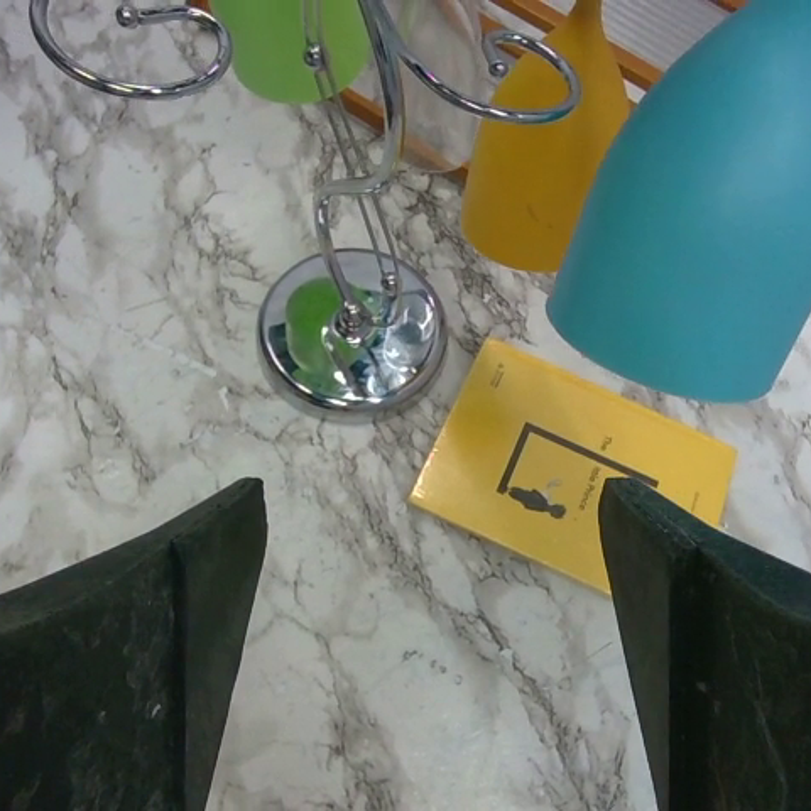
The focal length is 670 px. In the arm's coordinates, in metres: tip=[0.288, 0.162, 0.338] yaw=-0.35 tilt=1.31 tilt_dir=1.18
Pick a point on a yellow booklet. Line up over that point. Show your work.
Yellow booklet: at (534, 438)
Going straight down, the gripper lands at: (378, 635)
Error right in the picture ~ 0.109 m
Error up in the picture ~ 0.139 m
Picture right, in the arm's axes = (cos(yaw), sin(yaw)) = (cos(-0.35), sin(-0.35)) = (0.939, -0.343)
Picture up, in the arm's axes = (-sin(yaw), cos(yaw)) = (0.343, 0.939)
Move = error right * picture right + error up * picture up = 0.109 * (0.939, -0.343) + 0.139 * (0.343, 0.939) = (0.150, 0.093) m
New position = tip + move = (0.288, 0.162) + (0.150, 0.093) = (0.438, 0.255) m
Distance to move = sqrt(0.150**2 + 0.093**2) = 0.176 m
Lined up to begin with (within 0.02 m)? 0.176 >= 0.02, so no
